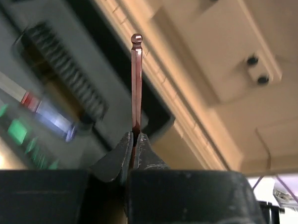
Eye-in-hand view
[INFO] the surface at (0,128) depth from viewpoint: 8 in.
[INFO] proximity winner the surface at (15,10) vs the surface at (257,98): The surface at (15,10).
[INFO] the surface at (173,126) range from camera: 12 in.
[INFO] the surface at (160,59) depth from viewpoint: 12 in.
